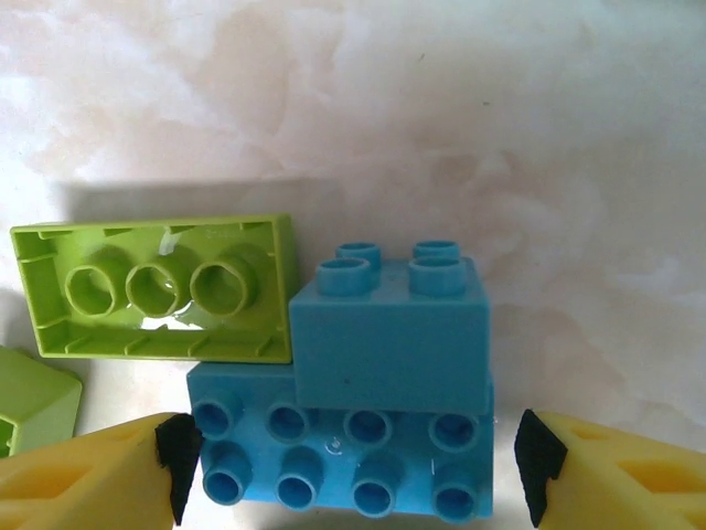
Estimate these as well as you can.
Which direction, right or left from the camera's perspective, does the upturned lime green brick at (154,289) travel if someone pushes it directly away from the small four-stud brick at (392,342)?
left
From the camera's viewpoint, would 'go right of the upturned lime green brick at (154,289)' be a good hint for finding the small four-stud brick at (392,342)?
yes
Once the picture is rotated 180 degrees, which would have the smaller top-origin y pixel value, the small four-stud brick at (392,342) or the flat eight-stud brick at (331,458)?
the flat eight-stud brick
Suppose a sound pulse were emitted from the camera. Which would it hit later, the small four-stud brick at (392,342) or the upturned lime green brick at (154,289)?
the upturned lime green brick
If fog creeps into the image from the bottom edge, which of the flat eight-stud brick at (331,458) or the upturned lime green brick at (154,289) is swallowed first?
the flat eight-stud brick
